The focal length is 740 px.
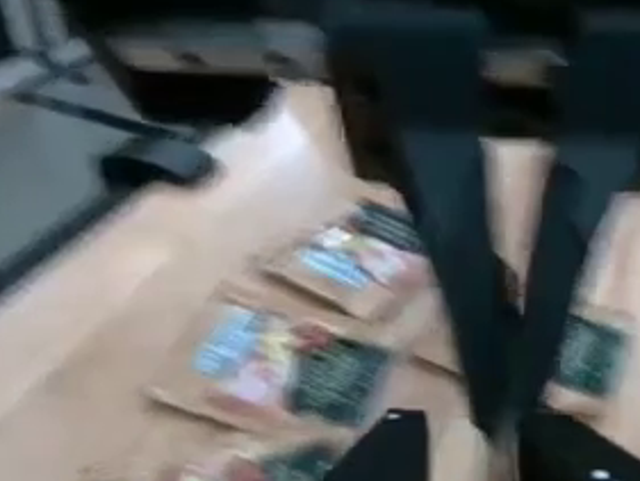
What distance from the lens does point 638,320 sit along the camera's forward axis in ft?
0.974

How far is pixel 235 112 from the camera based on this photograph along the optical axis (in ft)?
0.623

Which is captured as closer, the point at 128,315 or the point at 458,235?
the point at 458,235

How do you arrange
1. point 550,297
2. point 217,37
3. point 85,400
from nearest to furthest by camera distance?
point 550,297
point 217,37
point 85,400

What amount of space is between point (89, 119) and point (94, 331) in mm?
2101

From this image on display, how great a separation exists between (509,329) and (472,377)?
0.011m

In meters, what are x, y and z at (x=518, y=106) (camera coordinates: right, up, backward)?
(0.043, 0.029, -0.158)

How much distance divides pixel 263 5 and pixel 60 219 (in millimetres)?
230

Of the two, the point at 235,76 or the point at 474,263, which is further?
the point at 235,76

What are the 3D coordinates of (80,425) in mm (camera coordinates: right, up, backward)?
(-80, -62, -254)

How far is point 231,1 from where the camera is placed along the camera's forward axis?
0.493ft

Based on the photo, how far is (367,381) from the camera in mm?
267

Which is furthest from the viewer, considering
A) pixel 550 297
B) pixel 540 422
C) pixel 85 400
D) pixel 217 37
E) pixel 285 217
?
pixel 285 217

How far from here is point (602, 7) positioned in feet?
0.461

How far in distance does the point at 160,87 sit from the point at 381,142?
0.180ft

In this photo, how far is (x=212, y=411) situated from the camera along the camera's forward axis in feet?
0.834

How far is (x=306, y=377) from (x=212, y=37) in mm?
142

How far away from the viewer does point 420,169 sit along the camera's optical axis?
0.440 ft

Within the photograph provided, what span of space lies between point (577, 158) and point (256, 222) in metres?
0.237

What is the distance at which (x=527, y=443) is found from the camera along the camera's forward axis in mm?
91

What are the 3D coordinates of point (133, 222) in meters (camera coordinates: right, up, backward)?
(-0.085, 0.008, -0.355)

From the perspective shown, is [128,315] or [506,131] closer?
[506,131]

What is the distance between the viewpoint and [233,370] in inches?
10.64
